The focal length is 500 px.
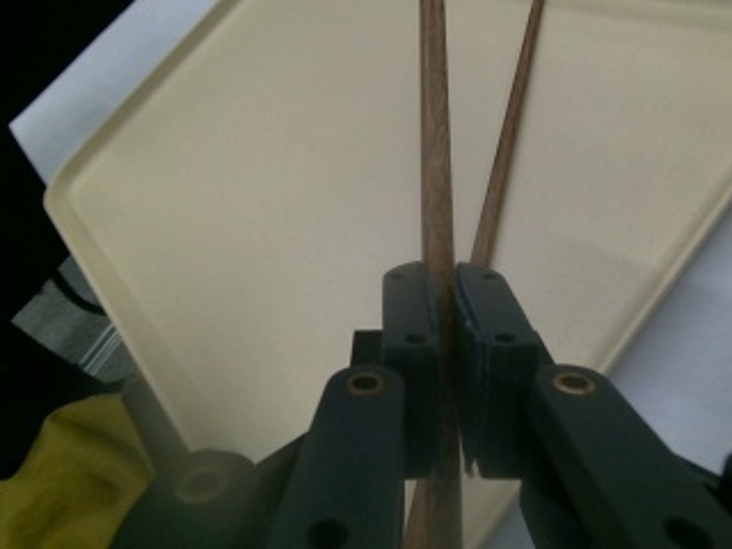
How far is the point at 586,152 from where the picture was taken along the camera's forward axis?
0.184 metres

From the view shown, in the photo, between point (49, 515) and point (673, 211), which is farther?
point (49, 515)

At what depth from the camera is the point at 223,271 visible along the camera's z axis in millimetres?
256

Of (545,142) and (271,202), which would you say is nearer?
(545,142)

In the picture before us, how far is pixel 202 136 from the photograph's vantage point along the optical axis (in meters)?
0.328

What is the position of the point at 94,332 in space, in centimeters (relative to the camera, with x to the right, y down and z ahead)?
(-79.4, 17.2, 149.7)

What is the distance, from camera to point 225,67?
356 millimetres

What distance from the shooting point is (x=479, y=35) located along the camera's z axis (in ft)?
0.795

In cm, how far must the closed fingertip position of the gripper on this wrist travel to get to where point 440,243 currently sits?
1.6

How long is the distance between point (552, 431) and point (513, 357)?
1.5cm

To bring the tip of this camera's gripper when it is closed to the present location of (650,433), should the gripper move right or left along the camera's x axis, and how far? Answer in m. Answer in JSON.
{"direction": "right", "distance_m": 0.019}

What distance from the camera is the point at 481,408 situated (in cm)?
7.6

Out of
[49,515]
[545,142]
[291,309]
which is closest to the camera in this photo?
[545,142]

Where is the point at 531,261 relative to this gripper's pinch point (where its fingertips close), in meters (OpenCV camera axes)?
(0.044, -0.013, 0.062)

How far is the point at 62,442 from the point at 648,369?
1.249ft

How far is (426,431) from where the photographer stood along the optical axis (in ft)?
0.253

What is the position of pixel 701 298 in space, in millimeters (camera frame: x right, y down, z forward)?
(102, 7, 144)

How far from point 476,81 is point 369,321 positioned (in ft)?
0.407

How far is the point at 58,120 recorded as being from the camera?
478 mm

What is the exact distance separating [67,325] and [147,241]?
152.0 centimetres

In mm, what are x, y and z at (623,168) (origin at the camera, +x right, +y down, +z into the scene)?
(93, -38, 173)

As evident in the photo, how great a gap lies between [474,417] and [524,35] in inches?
8.15

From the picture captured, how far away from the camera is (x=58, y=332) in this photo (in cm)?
159.7

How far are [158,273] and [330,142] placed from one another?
0.394ft

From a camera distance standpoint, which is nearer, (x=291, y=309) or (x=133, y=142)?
(x=291, y=309)

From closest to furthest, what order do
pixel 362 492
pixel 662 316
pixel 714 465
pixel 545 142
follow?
pixel 362 492, pixel 714 465, pixel 662 316, pixel 545 142

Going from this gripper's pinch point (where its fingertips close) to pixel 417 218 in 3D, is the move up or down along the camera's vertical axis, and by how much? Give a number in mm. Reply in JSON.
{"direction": "up", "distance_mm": 32}
